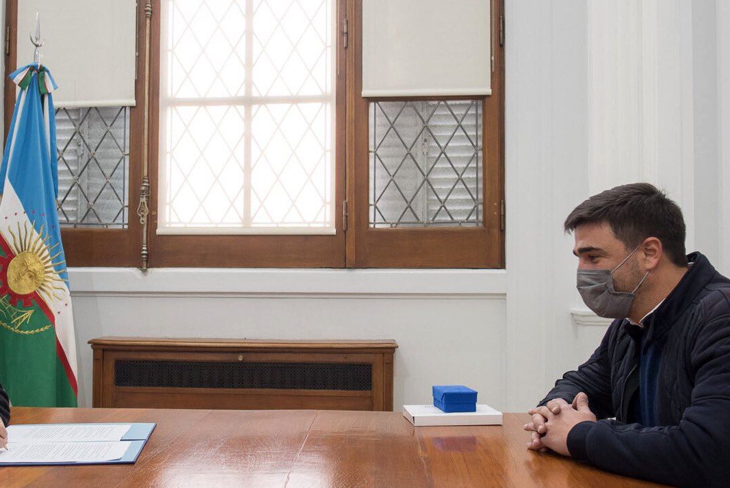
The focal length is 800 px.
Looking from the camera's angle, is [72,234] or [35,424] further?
[72,234]

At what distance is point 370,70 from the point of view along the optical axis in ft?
13.3

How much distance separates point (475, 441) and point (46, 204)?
101 inches

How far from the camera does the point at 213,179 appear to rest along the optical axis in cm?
410

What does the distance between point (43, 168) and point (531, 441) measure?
8.97ft

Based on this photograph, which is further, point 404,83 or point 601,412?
point 404,83

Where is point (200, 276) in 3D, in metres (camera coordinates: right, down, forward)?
(-0.83, 0.16, 3.95)

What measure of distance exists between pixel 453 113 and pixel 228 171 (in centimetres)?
117

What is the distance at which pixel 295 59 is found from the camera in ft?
13.5

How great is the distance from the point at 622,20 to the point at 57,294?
2.72 m

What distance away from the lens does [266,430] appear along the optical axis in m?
1.86

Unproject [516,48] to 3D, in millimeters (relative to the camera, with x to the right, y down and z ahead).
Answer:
(715, -930, 4029)

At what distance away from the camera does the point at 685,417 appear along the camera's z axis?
5.08ft

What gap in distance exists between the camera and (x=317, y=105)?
411 cm

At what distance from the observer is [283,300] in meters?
3.96

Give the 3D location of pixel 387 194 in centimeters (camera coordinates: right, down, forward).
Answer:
(10, -25, 407)

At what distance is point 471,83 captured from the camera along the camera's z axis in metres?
4.06

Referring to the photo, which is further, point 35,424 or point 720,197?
point 720,197

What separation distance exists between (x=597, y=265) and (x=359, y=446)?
0.70 meters

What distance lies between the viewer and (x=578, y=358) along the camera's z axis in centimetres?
379

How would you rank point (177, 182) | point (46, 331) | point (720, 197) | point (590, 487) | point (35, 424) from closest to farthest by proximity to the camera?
point (590, 487)
point (35, 424)
point (720, 197)
point (46, 331)
point (177, 182)

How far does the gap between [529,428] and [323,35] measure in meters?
2.86

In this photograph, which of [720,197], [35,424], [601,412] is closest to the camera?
[35,424]
